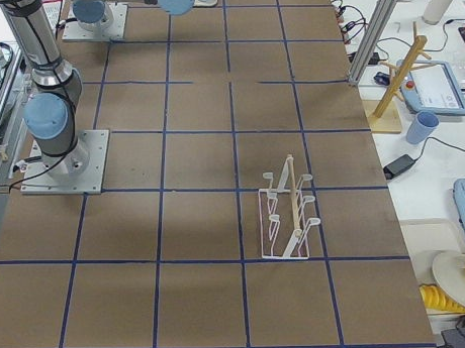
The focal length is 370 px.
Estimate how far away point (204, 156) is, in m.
1.245
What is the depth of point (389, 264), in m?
1.054
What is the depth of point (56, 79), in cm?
106.3
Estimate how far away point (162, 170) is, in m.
1.218
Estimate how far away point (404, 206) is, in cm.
123.3
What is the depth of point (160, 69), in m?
1.451
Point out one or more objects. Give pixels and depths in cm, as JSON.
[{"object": "black power adapter", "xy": [405, 161], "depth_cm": 130.3}, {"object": "yellow spiral toy", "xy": [433, 298], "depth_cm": 104.2}, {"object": "white wire cup rack", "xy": [285, 224], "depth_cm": 111.5}, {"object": "cream plate", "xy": [451, 272], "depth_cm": 108.8}, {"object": "blue cup on desk", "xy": [425, 122], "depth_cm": 131.0}, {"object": "wooden mug tree stand", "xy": [383, 114], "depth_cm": 140.6}]
